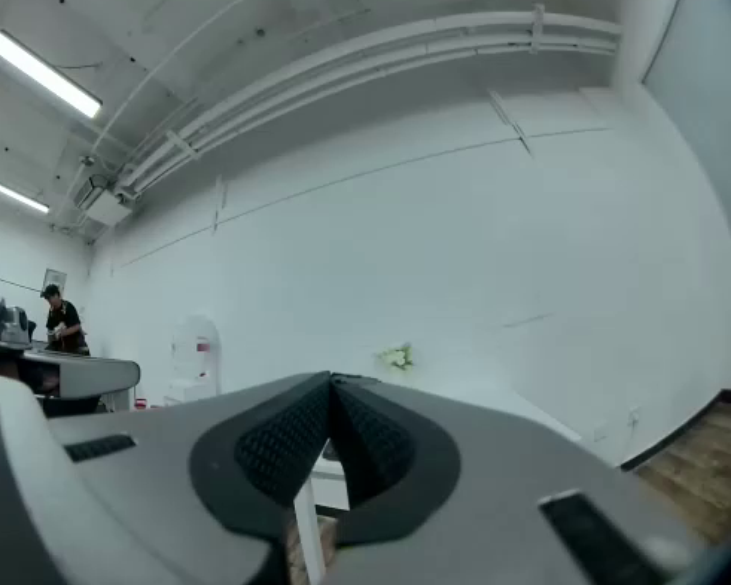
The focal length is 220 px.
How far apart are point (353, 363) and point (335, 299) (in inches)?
15.07

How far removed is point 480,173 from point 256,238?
1650 mm

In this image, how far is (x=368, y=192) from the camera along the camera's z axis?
4.622ft

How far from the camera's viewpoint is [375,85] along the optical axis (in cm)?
158.3

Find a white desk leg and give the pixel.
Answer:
[308,547]

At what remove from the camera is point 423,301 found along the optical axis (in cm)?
122.1

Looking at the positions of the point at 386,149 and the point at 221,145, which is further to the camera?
the point at 221,145

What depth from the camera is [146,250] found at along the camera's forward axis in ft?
6.728

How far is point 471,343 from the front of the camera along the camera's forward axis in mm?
1132

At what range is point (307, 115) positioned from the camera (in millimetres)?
1715

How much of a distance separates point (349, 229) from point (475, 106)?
1401mm

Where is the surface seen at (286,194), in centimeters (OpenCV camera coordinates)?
(-61.2, -77.0, 158.0)

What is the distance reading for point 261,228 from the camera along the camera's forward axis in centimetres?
158.0

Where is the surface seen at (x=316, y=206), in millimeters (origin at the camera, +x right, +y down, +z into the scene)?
(-342, -613, 1489)

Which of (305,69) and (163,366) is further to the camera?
(163,366)

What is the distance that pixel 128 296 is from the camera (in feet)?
6.600

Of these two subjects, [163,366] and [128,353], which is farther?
[128,353]

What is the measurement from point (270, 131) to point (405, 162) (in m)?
1.526
